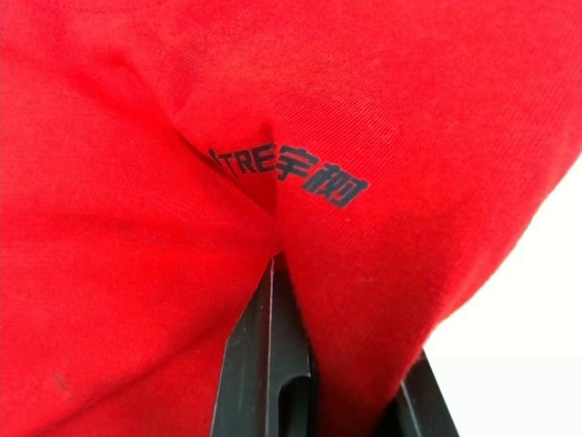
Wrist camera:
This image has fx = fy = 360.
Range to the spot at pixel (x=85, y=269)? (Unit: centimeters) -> From where the picture was taken, the spot at pixel (x=85, y=269) is about 9.6 cm away.
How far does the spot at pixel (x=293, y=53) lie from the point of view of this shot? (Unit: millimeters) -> From the lens, the spot at pixel (x=293, y=53) is about 71 mm away.
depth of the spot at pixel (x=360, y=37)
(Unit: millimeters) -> From the lens, the spot at pixel (x=360, y=37) is about 68 mm away.
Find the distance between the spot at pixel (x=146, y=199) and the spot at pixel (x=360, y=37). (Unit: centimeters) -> Taking depth into account, the spot at pixel (x=146, y=199) and the spot at pixel (x=360, y=37) are 6.4 cm apart.
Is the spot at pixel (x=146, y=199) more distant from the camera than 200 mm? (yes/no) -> no
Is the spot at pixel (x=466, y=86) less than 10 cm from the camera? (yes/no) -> yes
